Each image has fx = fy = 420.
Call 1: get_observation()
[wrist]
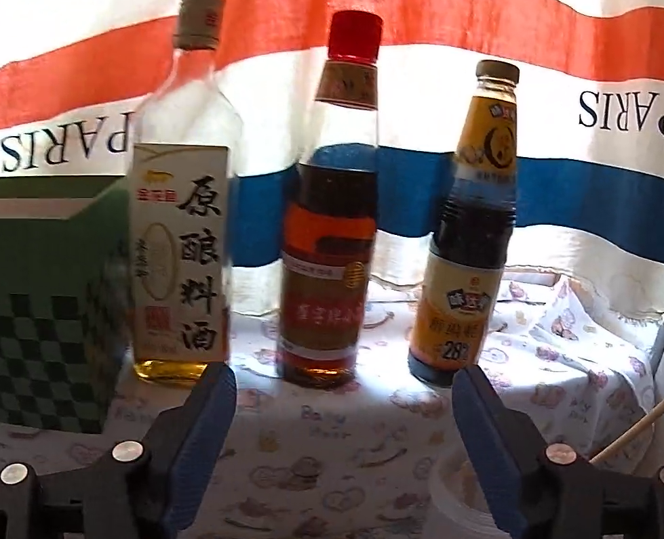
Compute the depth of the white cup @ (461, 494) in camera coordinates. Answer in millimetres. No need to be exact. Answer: 268 millimeters
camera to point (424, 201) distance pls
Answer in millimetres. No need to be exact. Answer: 296 millimeters
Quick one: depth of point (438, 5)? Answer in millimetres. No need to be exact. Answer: 240 millimeters
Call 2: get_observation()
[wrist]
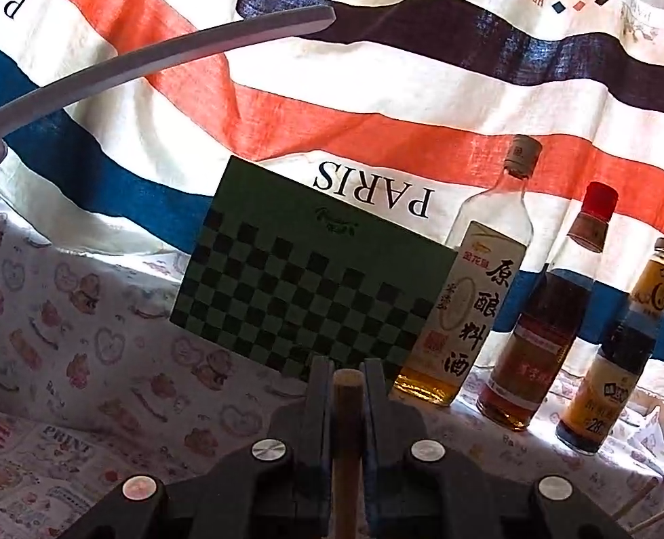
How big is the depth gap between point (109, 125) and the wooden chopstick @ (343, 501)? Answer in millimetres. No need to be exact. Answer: 203 millimeters
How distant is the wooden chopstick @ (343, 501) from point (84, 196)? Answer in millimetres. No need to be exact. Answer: 347 millimeters
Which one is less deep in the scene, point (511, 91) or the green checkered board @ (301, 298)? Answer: the green checkered board @ (301, 298)
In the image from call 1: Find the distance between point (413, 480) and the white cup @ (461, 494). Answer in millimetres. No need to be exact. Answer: 54 millimeters
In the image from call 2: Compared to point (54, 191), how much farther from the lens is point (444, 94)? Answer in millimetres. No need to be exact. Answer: 51 millimeters
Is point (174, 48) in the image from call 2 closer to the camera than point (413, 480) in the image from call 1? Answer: yes
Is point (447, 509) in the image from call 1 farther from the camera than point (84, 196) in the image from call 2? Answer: no
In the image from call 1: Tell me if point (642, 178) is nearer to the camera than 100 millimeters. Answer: no
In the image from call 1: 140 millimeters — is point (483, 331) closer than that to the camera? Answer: no
